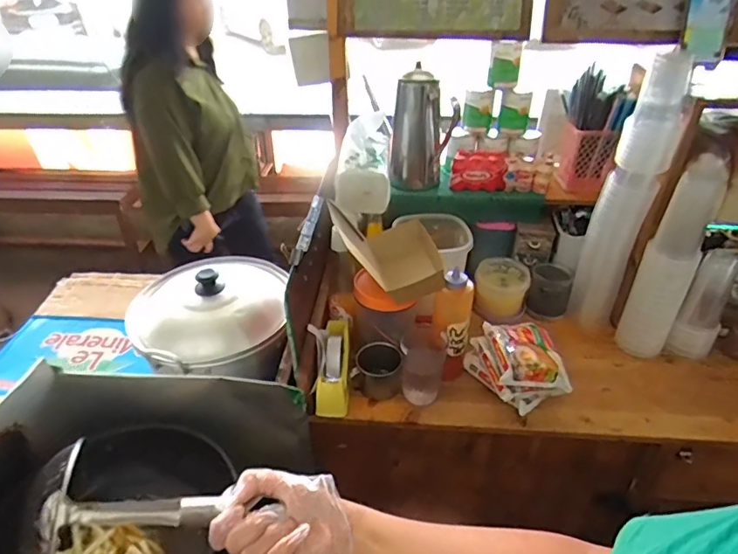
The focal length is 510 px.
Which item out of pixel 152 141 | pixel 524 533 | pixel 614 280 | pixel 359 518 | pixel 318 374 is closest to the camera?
pixel 524 533

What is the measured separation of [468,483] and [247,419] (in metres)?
0.54

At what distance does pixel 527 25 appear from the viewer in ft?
3.32

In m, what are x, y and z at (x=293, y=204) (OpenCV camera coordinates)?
(-0.412, -0.400, 2.784)

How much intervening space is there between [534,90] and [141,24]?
1.12 m

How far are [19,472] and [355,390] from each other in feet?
1.72

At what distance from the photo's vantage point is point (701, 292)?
0.97 meters

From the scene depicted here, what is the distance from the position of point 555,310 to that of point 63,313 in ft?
3.89

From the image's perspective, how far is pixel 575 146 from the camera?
116.0 cm

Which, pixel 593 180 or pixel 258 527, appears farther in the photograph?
pixel 593 180

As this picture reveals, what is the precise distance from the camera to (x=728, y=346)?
1022mm

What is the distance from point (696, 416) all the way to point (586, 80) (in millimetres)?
730

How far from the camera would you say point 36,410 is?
2.395 ft

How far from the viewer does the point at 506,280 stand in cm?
115.5

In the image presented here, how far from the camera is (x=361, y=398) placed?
955 mm

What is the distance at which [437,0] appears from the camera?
3.141 ft

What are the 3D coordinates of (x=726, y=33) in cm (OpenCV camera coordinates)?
(60.8, -41.4, 86.5)

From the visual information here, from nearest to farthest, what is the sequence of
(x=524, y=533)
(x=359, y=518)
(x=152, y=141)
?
(x=524, y=533)
(x=359, y=518)
(x=152, y=141)

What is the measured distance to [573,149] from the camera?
117.1cm

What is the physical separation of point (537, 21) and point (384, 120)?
1.381 feet

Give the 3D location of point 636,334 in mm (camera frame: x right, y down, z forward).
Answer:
(546, 117, 1037)

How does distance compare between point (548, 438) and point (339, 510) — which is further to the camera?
point (548, 438)

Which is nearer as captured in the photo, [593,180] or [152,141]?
[593,180]
